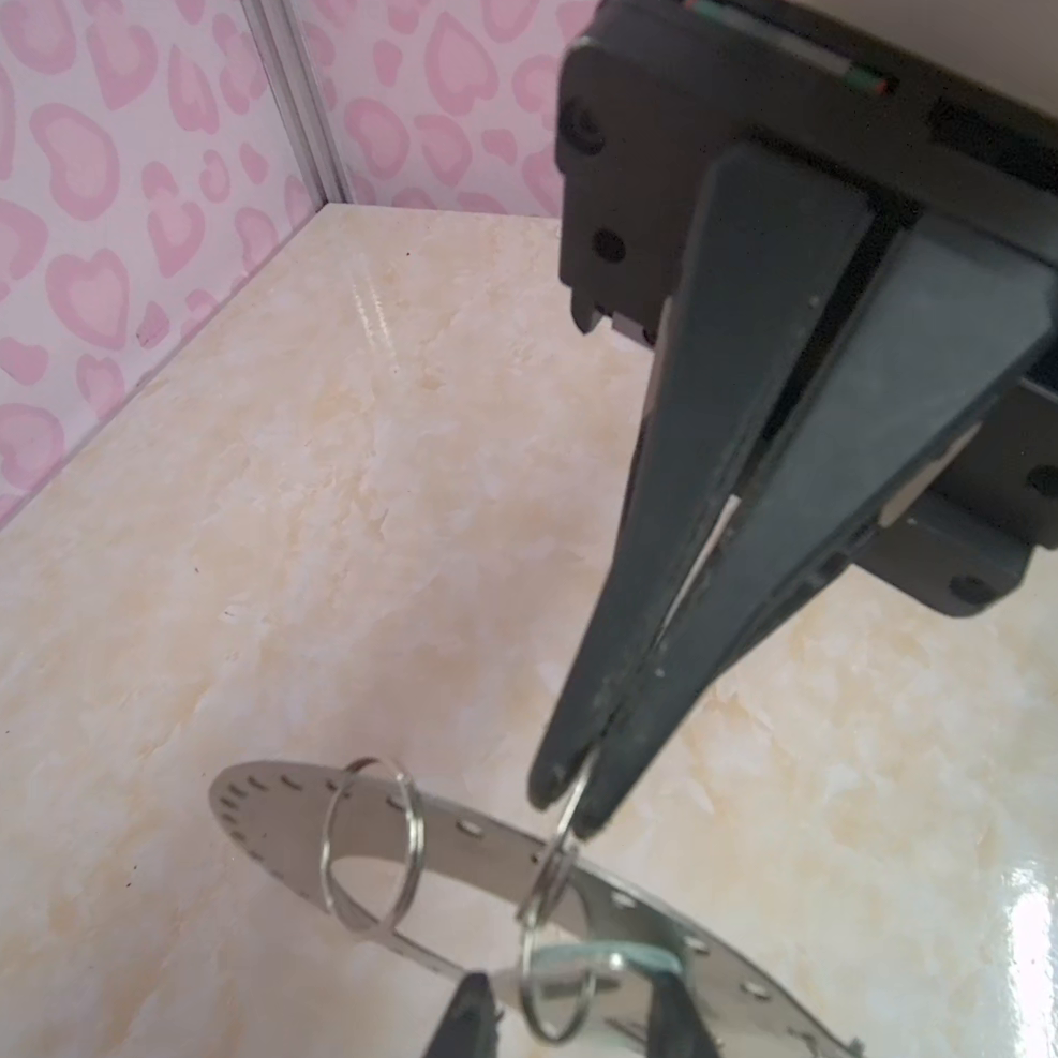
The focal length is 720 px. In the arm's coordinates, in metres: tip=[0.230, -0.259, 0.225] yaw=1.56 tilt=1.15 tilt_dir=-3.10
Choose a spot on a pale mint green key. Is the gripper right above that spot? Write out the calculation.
Pale mint green key: at (610, 953)
Going straight down, the gripper lands at: (580, 1026)
Error right in the picture ≈ 0.006 m
Error up in the picture ≈ 0.005 m
Picture right, in the arm's axes = (cos(yaw), sin(yaw)) = (cos(1.56), sin(1.56)) = (0.011, 1.000)
Picture up, in the arm's axes = (-sin(yaw), cos(yaw)) = (-1.000, 0.011)
Move = error right · picture right + error up · picture up = 0.006 · (0.011, 1.000) + 0.005 · (-1.000, 0.011) = (-0.005, 0.006) m
New position = tip + move = (0.230, -0.259) + (-0.005, 0.006) = (0.225, -0.253) m
Length of the move = √((-0.005)² + 0.006²) = 0.008 m
Lined up (within 0.02 m)? 0.008 < 0.02, so yes
